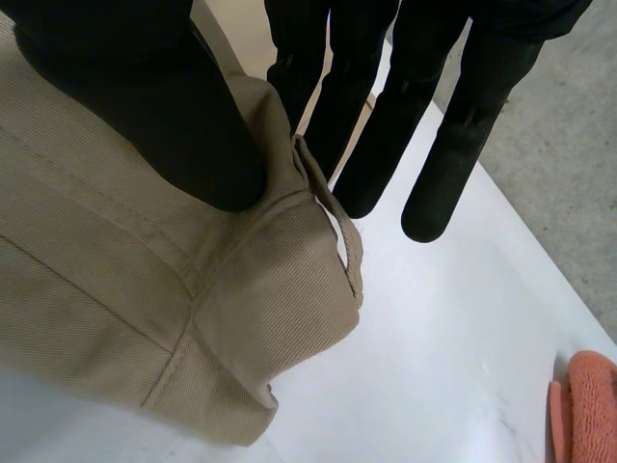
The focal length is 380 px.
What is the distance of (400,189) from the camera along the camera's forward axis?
1.125ft

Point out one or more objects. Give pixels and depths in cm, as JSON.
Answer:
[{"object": "salmon-coloured towel", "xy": [588, 409], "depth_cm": 28.8}, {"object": "garment", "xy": [145, 289], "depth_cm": 13.3}]

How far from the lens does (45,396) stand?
0.372 feet

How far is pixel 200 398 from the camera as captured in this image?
0.429 ft

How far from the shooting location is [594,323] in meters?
0.550

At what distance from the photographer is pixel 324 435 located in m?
0.168

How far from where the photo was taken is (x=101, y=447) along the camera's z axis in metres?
0.116

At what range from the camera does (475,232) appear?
40.8cm

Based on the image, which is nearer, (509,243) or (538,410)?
(538,410)

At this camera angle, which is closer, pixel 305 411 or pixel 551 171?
pixel 305 411

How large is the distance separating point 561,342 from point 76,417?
460 millimetres

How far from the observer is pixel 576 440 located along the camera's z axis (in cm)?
27.3

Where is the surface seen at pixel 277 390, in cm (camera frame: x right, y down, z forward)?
(-1.2, 7.0, 16.4)

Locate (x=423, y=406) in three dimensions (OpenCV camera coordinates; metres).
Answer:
(0.069, 0.103, 0.219)

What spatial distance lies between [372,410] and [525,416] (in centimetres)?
16.9

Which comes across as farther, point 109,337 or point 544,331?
point 544,331

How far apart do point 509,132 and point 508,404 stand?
41.2 centimetres

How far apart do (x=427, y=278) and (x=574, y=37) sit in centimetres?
41.3
